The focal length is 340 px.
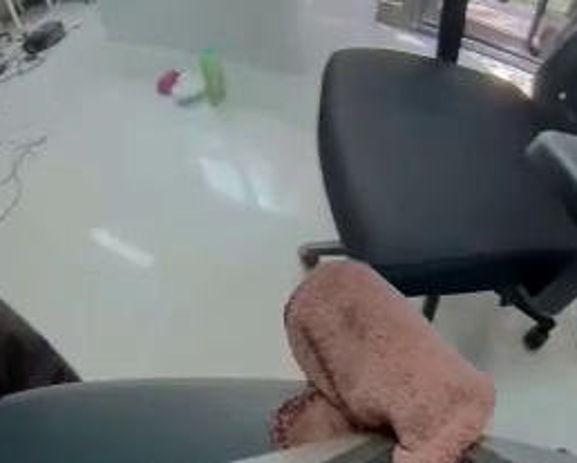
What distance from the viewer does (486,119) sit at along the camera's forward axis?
19.97 inches

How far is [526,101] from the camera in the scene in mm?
570

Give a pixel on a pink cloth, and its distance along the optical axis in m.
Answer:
(381, 352), 0.104 m

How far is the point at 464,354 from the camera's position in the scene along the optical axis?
0.705 metres

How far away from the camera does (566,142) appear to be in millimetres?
169

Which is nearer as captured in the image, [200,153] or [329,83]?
[329,83]

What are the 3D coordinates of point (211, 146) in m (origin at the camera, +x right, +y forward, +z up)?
(-0.278, 1.246, 0.295)

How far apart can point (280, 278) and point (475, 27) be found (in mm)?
1812

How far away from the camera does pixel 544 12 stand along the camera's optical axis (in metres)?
0.745

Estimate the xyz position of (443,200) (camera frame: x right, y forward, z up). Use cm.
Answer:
(18.8, 38.5, 4.2)

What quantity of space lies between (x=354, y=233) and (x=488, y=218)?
16.9 cm

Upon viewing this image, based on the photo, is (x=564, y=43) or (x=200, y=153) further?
(x=200, y=153)

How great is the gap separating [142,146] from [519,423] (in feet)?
4.914

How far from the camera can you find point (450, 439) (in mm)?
81

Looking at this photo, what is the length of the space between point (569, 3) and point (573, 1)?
0.110 ft

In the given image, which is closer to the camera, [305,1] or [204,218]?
[204,218]

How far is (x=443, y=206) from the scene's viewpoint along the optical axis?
378 mm

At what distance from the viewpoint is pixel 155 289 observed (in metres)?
0.955
